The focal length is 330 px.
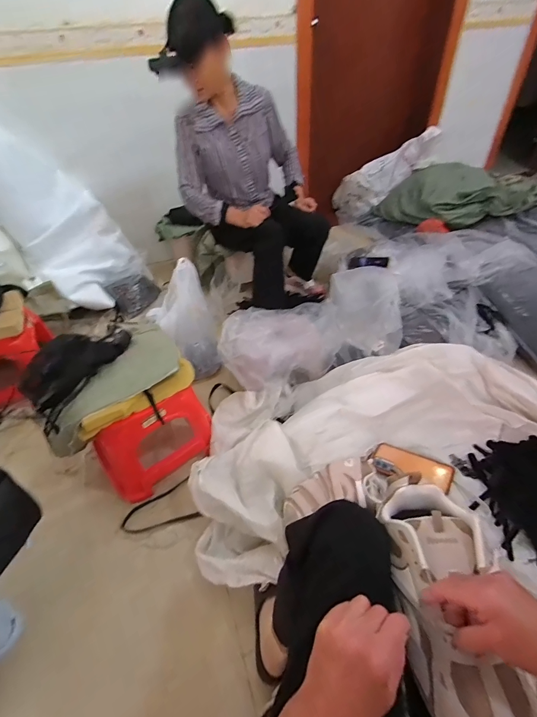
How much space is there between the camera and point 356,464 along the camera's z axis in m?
0.668

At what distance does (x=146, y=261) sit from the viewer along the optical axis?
69.51 inches

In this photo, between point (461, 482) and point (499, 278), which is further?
point (499, 278)

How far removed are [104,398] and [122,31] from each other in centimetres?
145.4

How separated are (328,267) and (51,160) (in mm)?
1336

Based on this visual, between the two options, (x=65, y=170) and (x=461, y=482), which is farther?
(x=65, y=170)

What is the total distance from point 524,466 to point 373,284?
73.2 cm

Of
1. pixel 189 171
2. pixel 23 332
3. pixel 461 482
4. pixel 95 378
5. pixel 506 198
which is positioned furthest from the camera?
pixel 506 198

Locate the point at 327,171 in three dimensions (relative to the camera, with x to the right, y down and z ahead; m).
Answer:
(0.427, -1.364, 2.415)

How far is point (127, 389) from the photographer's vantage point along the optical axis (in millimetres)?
792

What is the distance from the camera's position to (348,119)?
86.14 inches

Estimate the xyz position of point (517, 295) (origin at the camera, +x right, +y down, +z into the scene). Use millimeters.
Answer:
(990, -251, 1346)

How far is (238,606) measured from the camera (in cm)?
75.2

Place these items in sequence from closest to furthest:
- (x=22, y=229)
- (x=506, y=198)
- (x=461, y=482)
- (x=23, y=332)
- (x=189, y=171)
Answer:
(x=461, y=482), (x=23, y=332), (x=189, y=171), (x=22, y=229), (x=506, y=198)

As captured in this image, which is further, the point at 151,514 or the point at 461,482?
the point at 151,514

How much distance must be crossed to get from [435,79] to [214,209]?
1.701 meters

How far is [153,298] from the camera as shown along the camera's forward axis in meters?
1.555

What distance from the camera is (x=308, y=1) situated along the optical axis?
1421mm

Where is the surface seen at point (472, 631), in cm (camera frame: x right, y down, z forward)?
(19.0, 25.4, 32.3)

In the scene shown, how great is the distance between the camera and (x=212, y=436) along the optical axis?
967mm

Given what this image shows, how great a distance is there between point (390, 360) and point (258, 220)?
678 mm

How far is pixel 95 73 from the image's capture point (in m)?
1.292

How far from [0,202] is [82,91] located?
1.844 feet
